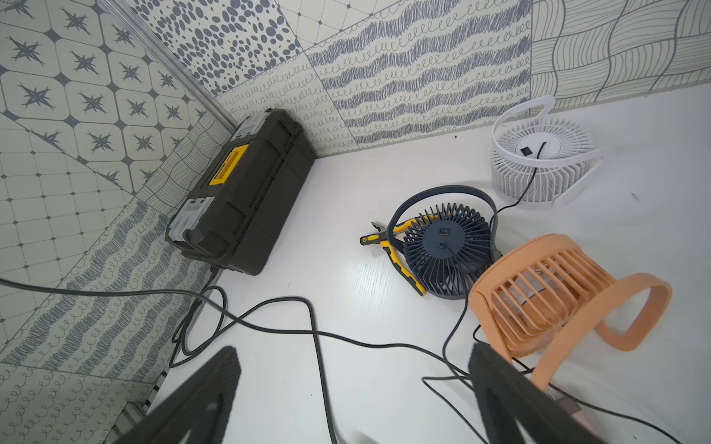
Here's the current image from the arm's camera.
Q: Estimate the left/right move needed to align the gripper with the orange fan.
A. right: 7.0 inches
B. left: 7.0 inches
A: A
Q: how much further forward from the gripper tips to the orange fan
A. 8.3 inches
B. 1.4 inches
C. 4.5 inches
D. 2.5 inches
A: C
